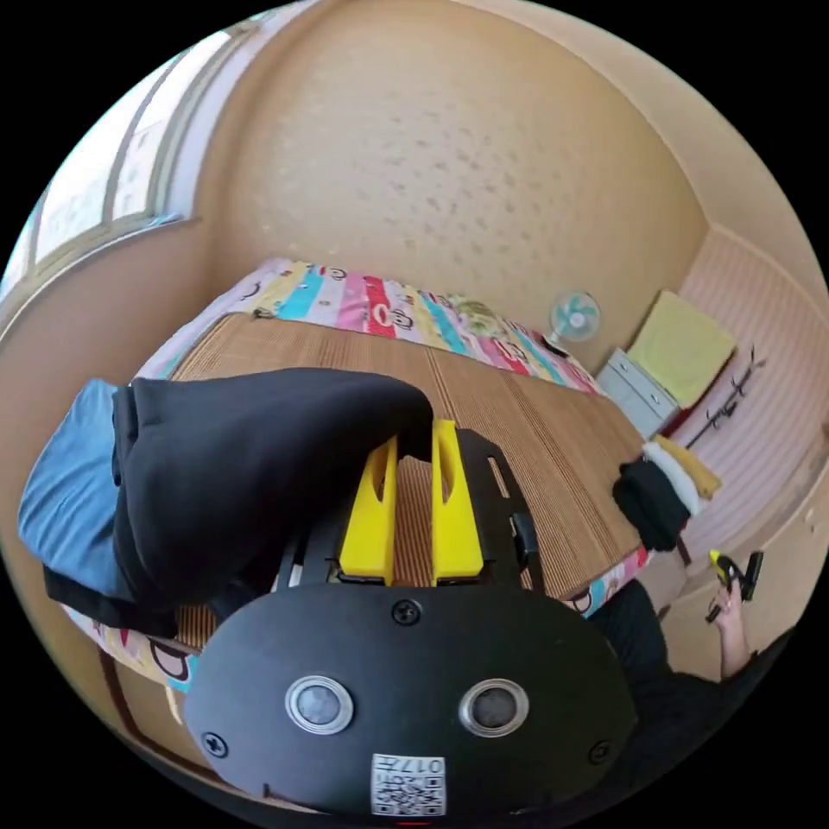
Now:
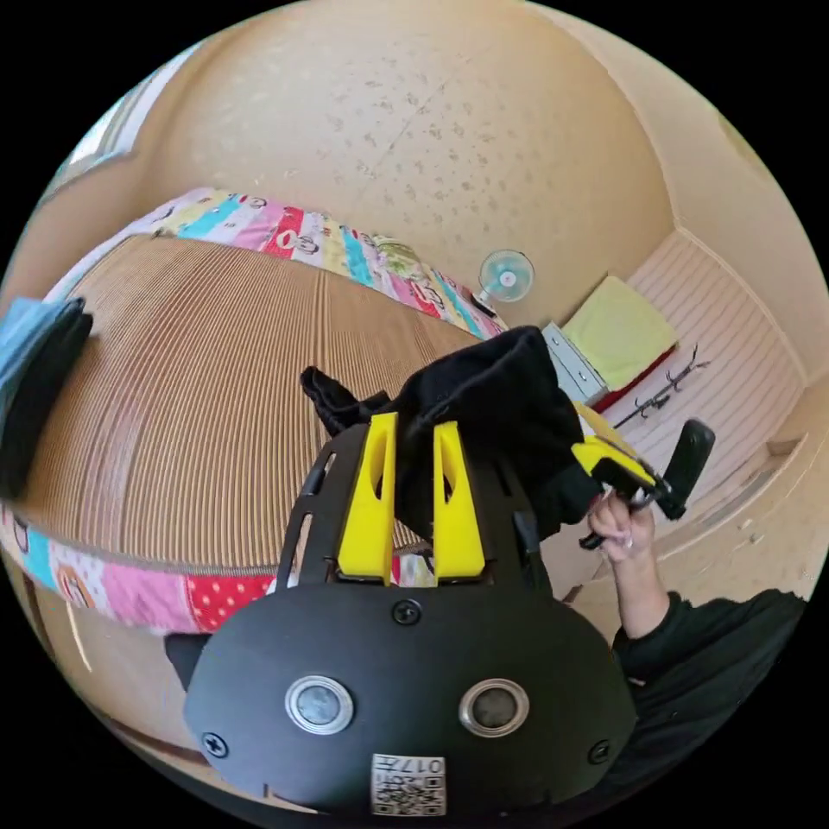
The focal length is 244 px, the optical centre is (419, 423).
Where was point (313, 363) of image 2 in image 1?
hidden
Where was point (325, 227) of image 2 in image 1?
[406, 295]
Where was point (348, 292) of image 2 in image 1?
[456, 366]
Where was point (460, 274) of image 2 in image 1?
[529, 319]
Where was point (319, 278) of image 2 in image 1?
[428, 355]
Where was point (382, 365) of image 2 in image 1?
[505, 436]
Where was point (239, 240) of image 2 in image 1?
[342, 321]
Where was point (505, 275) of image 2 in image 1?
[574, 316]
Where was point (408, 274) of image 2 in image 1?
[490, 332]
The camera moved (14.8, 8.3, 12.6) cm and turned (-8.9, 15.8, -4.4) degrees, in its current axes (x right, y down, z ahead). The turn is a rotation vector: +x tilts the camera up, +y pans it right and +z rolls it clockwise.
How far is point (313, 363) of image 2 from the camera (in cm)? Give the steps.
Match in image 1: hidden, so can't triangulate
Depth by eye ≈ 47.2 cm
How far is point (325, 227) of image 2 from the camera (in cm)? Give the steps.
Match in image 1: (406, 295)
Lens distortion: too large to triangulate
Depth by eye ≈ 95.6 cm
